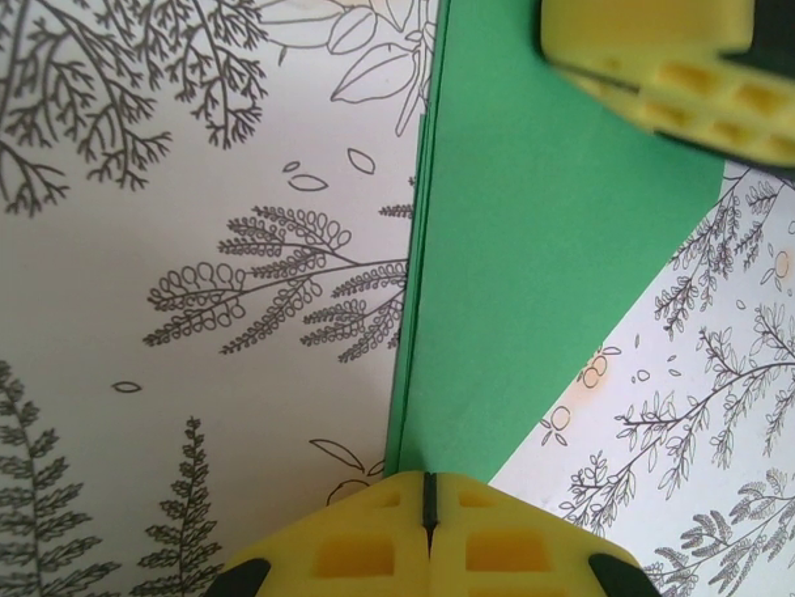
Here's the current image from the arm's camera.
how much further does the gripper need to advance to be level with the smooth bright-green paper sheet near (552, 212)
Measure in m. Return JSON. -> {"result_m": 0.037}
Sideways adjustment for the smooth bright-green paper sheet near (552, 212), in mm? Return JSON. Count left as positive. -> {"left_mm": -26}
